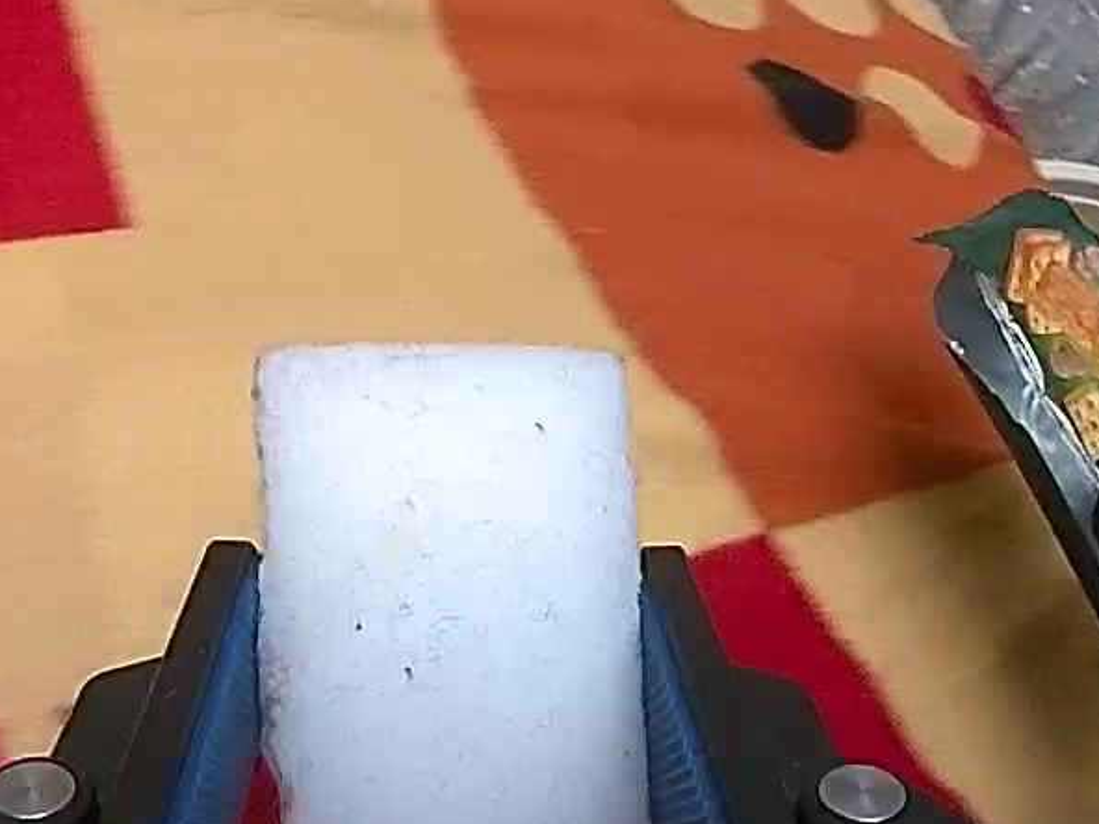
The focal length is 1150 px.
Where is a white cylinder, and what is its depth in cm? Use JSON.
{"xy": [453, 598], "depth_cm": 10.8}
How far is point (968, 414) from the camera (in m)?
0.234
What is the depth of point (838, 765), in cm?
8.1
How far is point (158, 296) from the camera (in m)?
0.209
